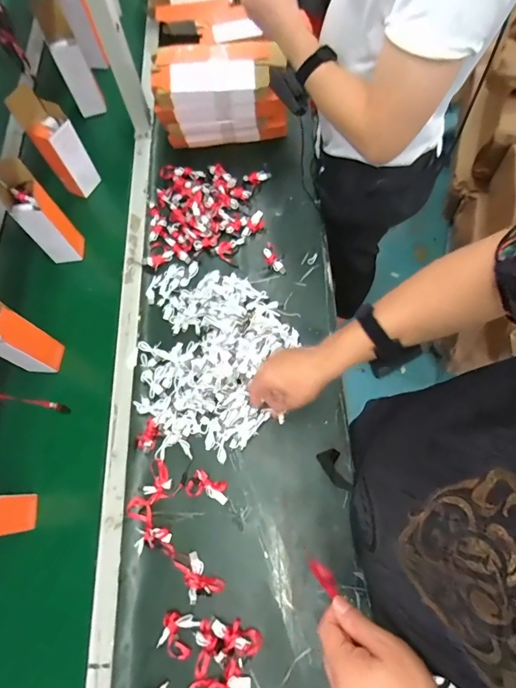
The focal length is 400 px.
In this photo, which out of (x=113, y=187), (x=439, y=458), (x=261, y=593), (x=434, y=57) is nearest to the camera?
(x=439, y=458)

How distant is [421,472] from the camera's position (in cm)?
36.2

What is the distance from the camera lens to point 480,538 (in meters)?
0.287

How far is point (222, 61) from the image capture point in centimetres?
80.6

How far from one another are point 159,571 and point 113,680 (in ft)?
0.514

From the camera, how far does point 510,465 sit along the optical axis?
27.8 cm

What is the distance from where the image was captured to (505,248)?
14.64 inches

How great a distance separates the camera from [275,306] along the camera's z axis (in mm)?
815

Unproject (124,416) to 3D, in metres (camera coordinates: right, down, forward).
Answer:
(-0.254, 0.136, 0.758)

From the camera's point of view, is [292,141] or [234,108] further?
[292,141]

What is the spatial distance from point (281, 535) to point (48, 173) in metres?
0.916

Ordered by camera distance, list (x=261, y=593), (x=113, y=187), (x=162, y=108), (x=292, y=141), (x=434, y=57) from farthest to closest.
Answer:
(x=113, y=187) → (x=292, y=141) → (x=162, y=108) → (x=261, y=593) → (x=434, y=57)

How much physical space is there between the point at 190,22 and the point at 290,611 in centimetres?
137.7

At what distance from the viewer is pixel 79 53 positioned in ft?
2.956

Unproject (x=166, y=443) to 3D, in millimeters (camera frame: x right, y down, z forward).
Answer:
(-166, 181, 731)

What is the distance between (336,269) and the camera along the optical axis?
1.104m

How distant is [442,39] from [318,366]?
0.400 meters

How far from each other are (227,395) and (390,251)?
1.180 metres

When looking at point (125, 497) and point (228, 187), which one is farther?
point (228, 187)

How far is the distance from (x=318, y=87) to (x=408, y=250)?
45.68 inches

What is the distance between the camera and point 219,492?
2.319ft

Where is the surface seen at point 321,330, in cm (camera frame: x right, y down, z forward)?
(12.9, -2.8, 80.4)

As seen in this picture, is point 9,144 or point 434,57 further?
point 9,144
